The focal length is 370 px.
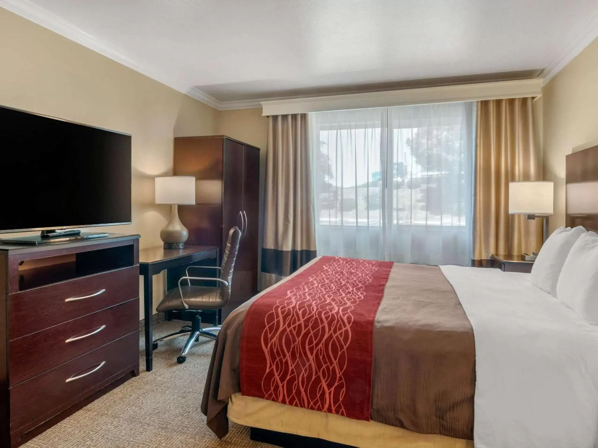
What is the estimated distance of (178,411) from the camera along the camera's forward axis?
2135 mm

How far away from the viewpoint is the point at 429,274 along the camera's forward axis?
112 inches

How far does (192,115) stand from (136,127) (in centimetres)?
100

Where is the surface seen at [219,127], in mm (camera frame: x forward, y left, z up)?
(4894, 1070, 1282)

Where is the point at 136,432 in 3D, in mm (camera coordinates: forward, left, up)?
(1923, 862, -1106)

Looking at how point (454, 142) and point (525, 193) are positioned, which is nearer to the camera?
point (525, 193)

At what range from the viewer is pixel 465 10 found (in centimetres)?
252

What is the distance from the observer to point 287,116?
4553 millimetres

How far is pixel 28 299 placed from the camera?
177cm

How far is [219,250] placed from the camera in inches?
146

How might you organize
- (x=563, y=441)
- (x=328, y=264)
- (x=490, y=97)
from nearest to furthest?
(x=563, y=441) → (x=328, y=264) → (x=490, y=97)

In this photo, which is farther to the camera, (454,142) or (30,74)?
(454,142)

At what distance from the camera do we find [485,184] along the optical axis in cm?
402

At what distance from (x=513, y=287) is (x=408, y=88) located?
2601 millimetres

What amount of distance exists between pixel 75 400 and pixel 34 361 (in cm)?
41

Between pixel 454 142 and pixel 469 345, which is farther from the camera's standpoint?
pixel 454 142

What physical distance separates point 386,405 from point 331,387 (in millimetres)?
241

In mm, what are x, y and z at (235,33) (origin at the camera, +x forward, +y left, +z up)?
(2809, 488, 1453)

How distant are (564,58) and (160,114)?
3742 millimetres

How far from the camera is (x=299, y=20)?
103 inches

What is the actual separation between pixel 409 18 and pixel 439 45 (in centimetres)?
56

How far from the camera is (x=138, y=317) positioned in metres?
2.52

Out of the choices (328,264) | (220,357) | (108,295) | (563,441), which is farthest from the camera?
(328,264)
